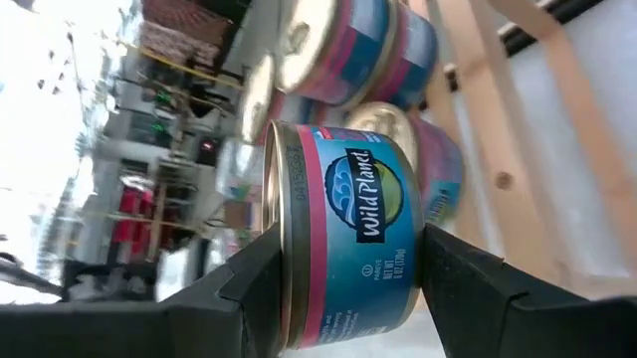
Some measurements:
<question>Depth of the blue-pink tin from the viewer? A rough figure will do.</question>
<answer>89mm</answer>
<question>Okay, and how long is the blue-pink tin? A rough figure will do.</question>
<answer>68mm</answer>
